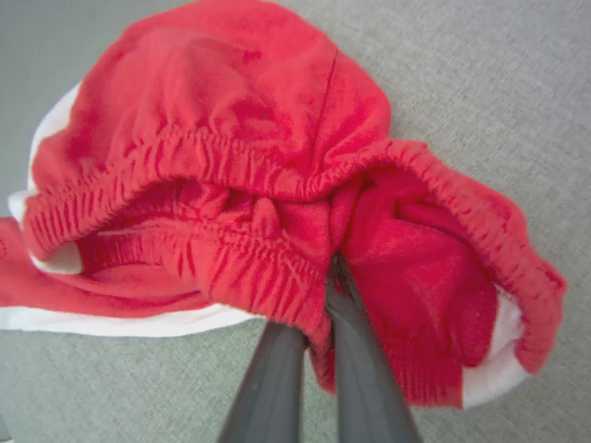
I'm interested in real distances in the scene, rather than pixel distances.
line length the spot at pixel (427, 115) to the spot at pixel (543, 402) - 14 cm
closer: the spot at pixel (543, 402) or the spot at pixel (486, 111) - the spot at pixel (543, 402)
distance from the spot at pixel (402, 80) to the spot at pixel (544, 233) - 10 cm
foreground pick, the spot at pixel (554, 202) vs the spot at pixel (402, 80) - the spot at pixel (554, 202)
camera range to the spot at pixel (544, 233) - 12 cm
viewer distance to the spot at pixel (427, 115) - 15 cm
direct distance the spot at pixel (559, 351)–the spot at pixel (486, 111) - 11 cm
